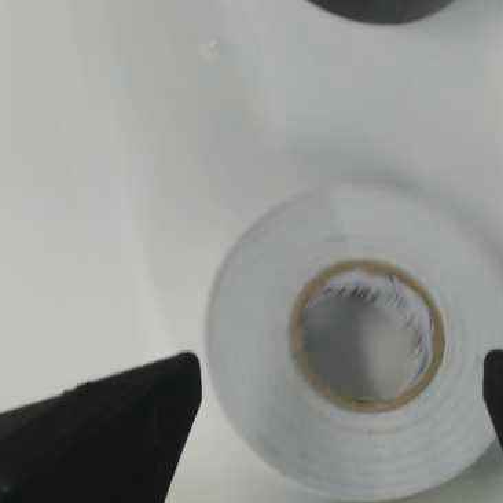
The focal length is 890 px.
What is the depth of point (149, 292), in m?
0.221
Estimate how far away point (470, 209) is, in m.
0.244
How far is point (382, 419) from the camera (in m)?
0.210
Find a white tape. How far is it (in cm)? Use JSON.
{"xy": [257, 331], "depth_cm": 20.6}
